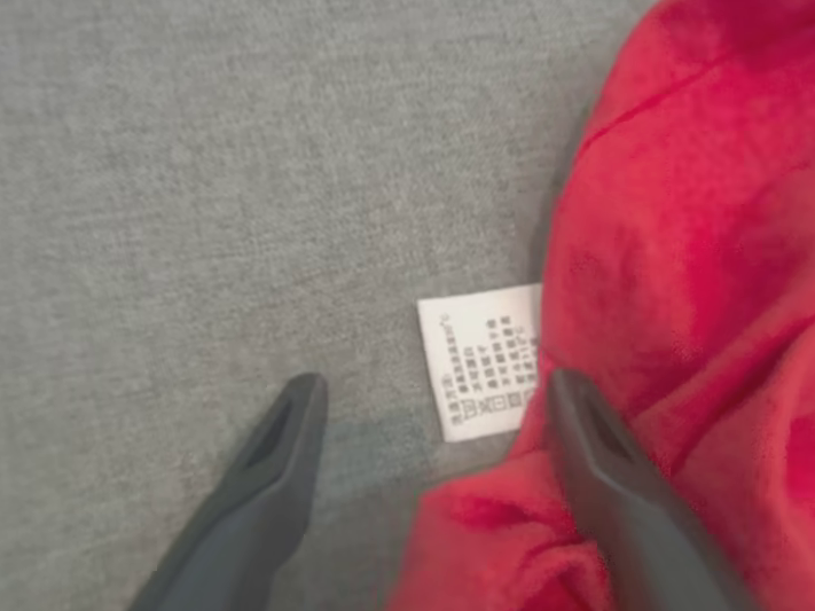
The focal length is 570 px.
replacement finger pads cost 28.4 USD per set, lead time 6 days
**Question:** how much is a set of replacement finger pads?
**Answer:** A set of replacement finger pads costs 28.4 USD.

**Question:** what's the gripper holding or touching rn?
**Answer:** Not gripping anything; right finger is over or against the red cloth.

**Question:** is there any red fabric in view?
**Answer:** Yes, on the right side.

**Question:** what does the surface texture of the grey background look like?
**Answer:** It has a fine woven, slightly mottled fabric texture.

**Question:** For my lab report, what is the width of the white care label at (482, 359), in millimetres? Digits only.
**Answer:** 21

